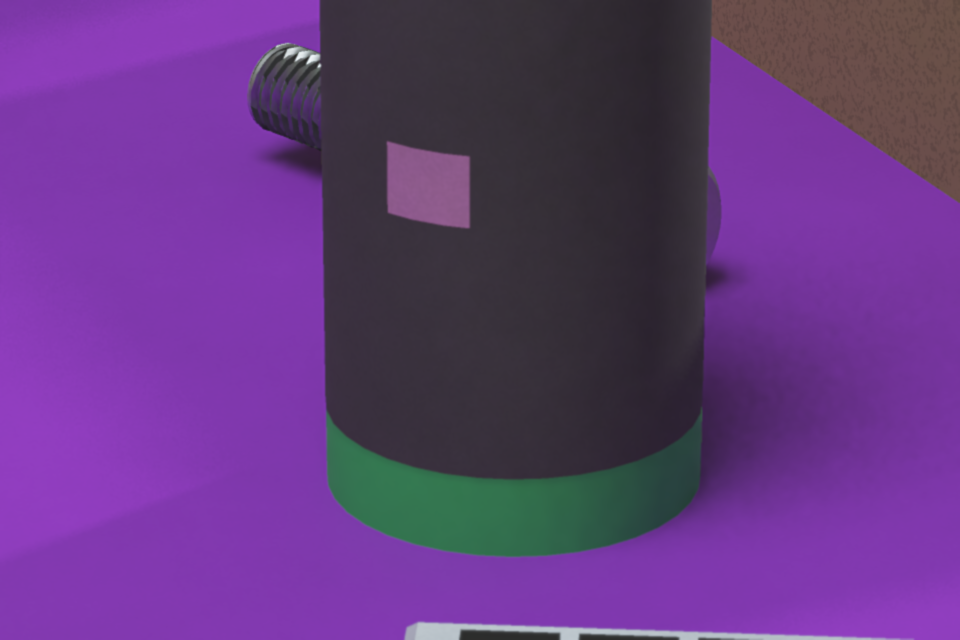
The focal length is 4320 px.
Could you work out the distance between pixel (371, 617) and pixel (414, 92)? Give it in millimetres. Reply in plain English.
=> It's about 89 millimetres.
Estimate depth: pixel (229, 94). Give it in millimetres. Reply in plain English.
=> About 962 millimetres from the camera.
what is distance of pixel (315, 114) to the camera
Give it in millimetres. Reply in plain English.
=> 902 millimetres from the camera.
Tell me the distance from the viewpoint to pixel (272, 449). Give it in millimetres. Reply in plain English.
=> I'd say 793 millimetres.
